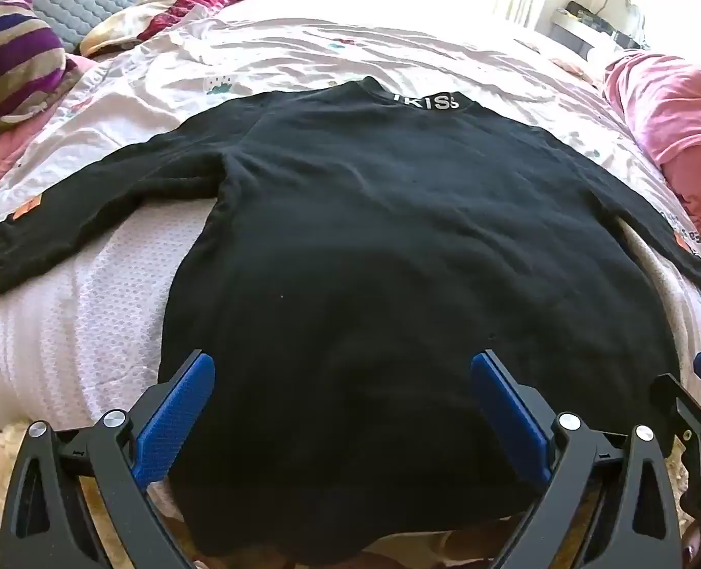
> in the picture how much farther away the surface at column 309, row 422 is than the surface at column 198, row 364
Tell me briefly.
Around 42 millimetres deeper.
> What's the distance to the black sweater near column 366, row 249 from the camera position? Tell me briefly.
Close to 189 millimetres.
> Measure the black sweater near column 366, row 249 to the surface at column 309, row 422, straight line. Tell me briefly.
Roughly 105 millimetres in a straight line.
> Give me the depth of the bed near column 84, row 330. Tell me briefly.
Maybe 137 millimetres.
> What distance is the surface at column 609, row 224 from the camera at? Answer in a sentence.
I'd estimate 254 millimetres.
> How far away does the surface at column 273, row 56 sit from the point where this was shot? Tell me briefly.
Looks like 389 millimetres.
